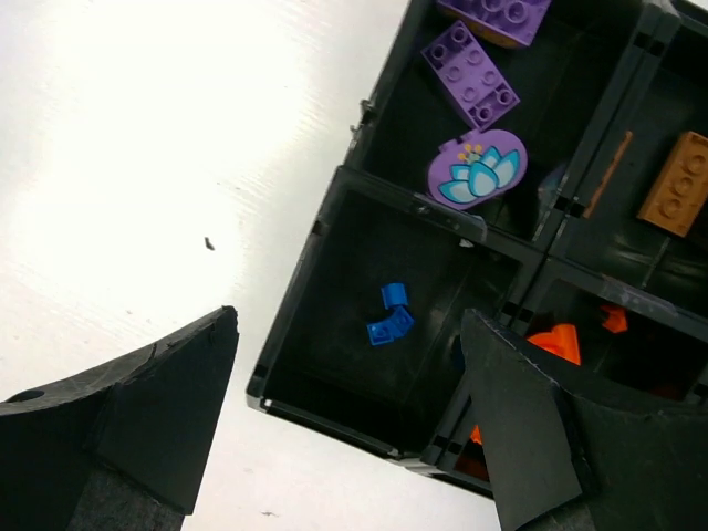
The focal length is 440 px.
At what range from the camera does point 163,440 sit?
0.095 m

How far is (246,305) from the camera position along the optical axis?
1.060 feet

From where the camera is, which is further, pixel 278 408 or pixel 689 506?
pixel 278 408

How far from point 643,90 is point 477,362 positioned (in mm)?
188

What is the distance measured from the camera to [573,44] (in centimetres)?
28.8

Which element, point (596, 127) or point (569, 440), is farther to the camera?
point (596, 127)

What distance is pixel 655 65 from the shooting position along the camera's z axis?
0.220 metres

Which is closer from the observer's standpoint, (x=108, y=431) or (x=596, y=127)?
(x=108, y=431)

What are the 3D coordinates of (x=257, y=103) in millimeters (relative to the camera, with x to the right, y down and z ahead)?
(-73, -110, 299)

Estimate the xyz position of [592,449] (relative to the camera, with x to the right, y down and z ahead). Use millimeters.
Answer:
(34, 27, 63)

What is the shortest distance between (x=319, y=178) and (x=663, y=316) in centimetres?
22.6

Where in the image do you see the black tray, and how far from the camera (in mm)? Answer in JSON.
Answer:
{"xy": [332, 183], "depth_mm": 225}

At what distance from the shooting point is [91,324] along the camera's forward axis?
0.326m

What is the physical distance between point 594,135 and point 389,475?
0.283m

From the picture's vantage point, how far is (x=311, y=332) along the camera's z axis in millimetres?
324

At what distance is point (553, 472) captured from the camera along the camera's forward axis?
0.248 feet

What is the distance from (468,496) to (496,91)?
0.307m

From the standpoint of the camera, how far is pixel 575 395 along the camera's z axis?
0.074 m
